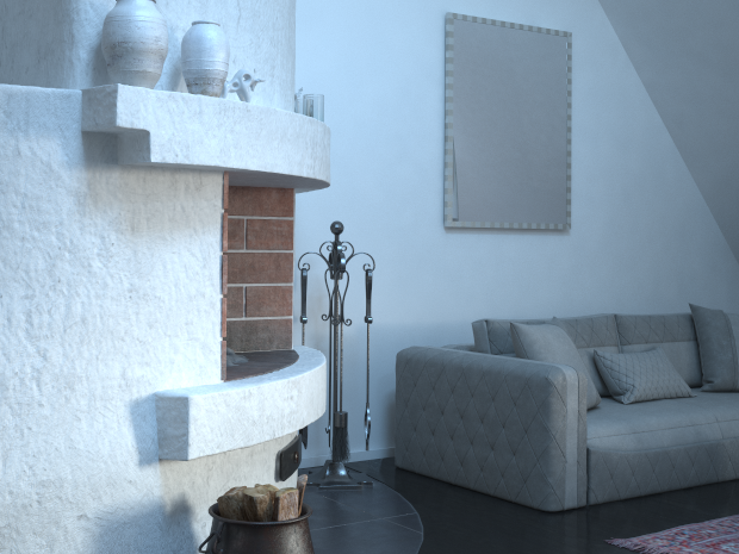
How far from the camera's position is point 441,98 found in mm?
5833

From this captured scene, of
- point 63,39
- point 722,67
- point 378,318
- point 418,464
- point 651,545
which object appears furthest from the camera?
point 722,67

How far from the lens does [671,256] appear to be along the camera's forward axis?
7020 millimetres

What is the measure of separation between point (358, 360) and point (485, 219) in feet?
3.73

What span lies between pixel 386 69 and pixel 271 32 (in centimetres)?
179

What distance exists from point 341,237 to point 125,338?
2307 millimetres

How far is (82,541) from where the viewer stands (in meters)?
3.14

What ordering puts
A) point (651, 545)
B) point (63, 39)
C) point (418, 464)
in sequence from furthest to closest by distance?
1. point (418, 464)
2. point (651, 545)
3. point (63, 39)

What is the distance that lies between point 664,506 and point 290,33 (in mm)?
2597

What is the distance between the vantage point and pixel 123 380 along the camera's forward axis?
3.27 m

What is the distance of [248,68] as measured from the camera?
372cm

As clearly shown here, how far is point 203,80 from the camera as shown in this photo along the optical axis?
3.29 metres

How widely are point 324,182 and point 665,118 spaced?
3.49 m

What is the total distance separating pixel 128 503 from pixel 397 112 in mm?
3007

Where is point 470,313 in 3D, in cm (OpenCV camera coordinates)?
(56, 20, 600)

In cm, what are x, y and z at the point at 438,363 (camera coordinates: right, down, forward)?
(33, 41, 514)

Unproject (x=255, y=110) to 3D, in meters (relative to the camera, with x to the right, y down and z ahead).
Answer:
(-0.38, -0.56, 3.48)

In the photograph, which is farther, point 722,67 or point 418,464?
point 722,67

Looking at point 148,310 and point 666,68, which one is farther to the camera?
point 666,68

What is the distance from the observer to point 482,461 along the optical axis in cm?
488

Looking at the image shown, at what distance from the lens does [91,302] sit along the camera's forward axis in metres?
3.19

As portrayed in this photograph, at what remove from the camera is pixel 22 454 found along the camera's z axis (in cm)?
302

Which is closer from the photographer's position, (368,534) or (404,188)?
(368,534)
